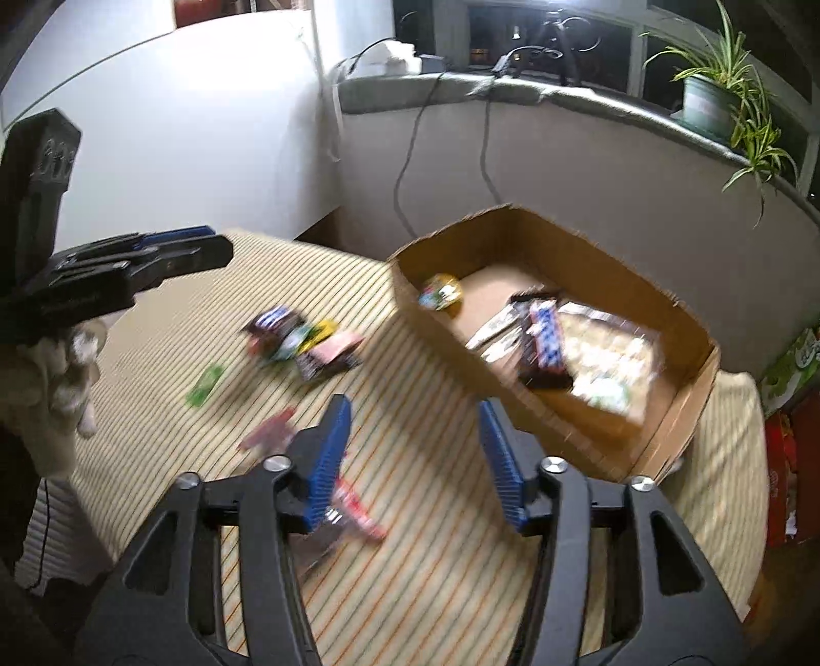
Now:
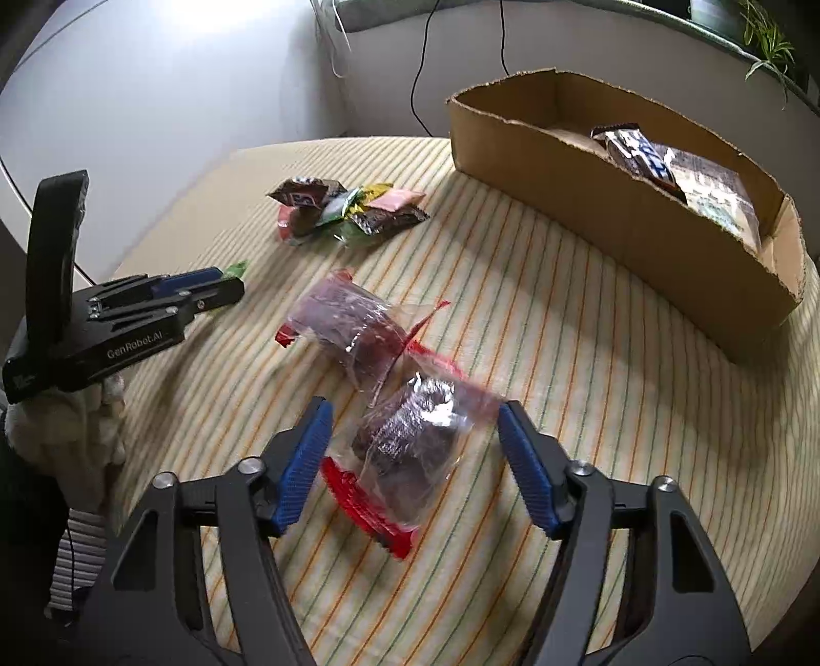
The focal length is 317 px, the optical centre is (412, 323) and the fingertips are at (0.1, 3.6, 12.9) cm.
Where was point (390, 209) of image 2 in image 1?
[330, 356]
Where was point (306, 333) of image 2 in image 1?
[257, 446]
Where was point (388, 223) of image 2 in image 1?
[327, 367]
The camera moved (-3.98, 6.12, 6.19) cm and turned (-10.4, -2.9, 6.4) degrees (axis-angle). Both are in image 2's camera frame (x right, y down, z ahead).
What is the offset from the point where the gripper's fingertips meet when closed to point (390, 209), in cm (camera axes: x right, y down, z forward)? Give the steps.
In image 1: (330, 356)
Lens distortion: too large to triangulate
Depth ~ 18.9 cm
Right of the camera ~ -1.4 cm
Down from the camera ~ -7.1 cm
Offset = (right, down, depth) - fingertips = (-1.4, -7.1, 18.9) - (0.1, 3.6, 12.9) = (-1.5, -10.7, 6.0) cm
Would the fingertips close on that exact spot? no
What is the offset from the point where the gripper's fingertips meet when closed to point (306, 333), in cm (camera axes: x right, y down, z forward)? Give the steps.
In image 1: (257, 446)
Lens distortion: too large to triangulate
Depth ~ 13.3 cm
Right of the camera ~ -4.7 cm
Down from the camera ~ 0.5 cm
Offset = (right, down, depth) - fingertips = (-4.7, 0.5, 13.3) - (0.1, 3.6, 12.9) = (-4.8, -3.1, 0.4) cm
Would the fingertips close on that exact spot? no
